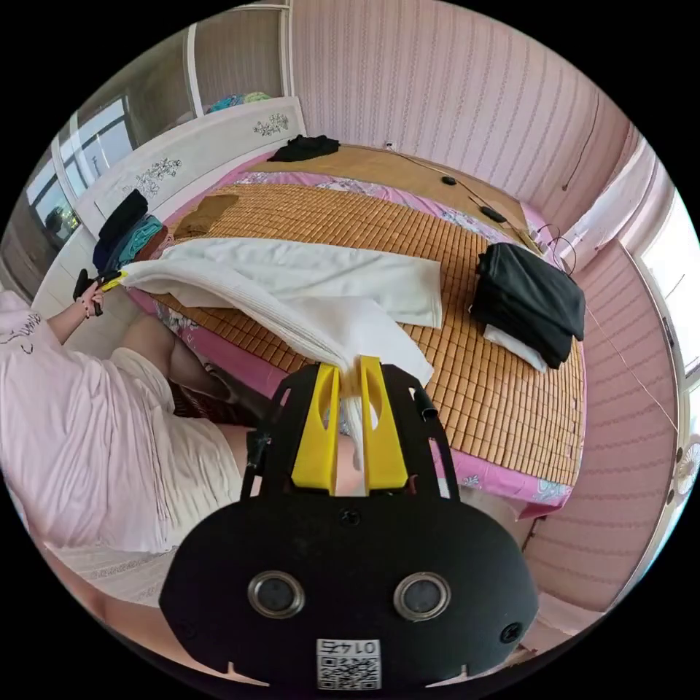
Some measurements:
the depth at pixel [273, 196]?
Approx. 693 millimetres.
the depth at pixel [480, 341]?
Approx. 438 millimetres.
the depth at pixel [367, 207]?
Approx. 652 millimetres.
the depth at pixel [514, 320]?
Approx. 352 millimetres.
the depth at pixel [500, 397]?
Approx. 386 millimetres.
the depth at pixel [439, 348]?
Approx. 429 millimetres.
